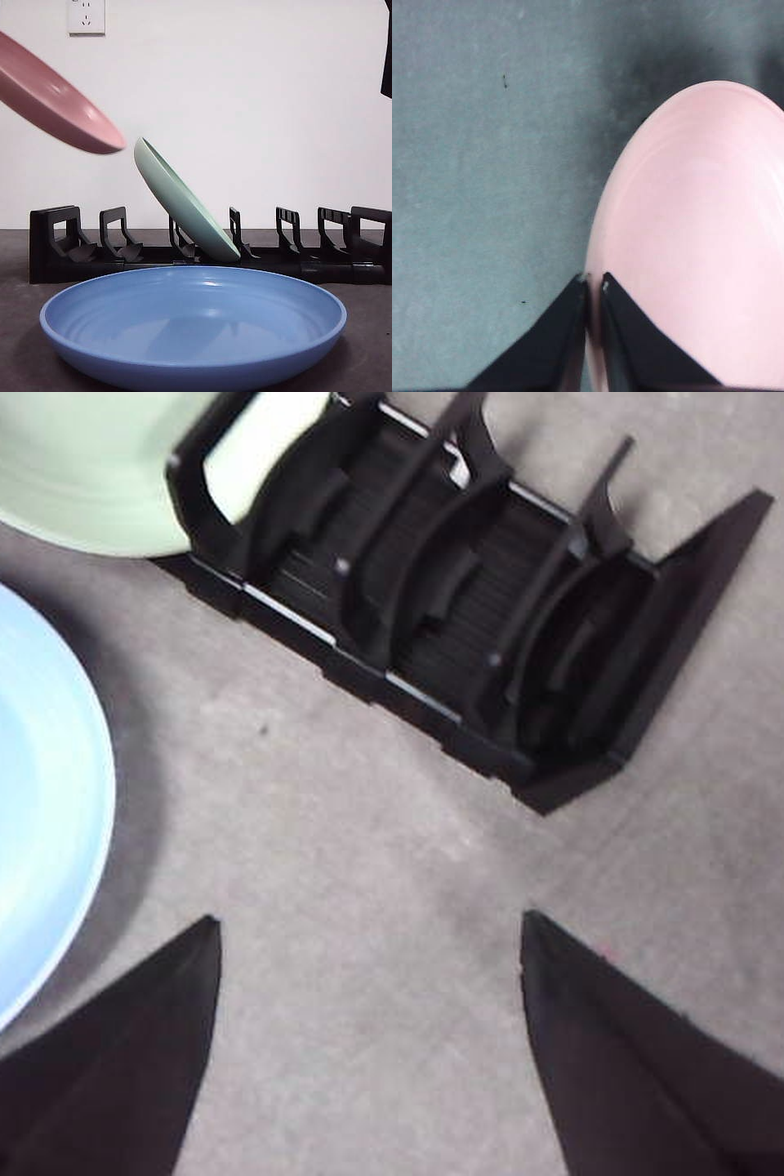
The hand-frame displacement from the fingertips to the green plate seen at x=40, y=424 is twelve centimetres to the left, eight centimetres up and twenty centimetres forward.
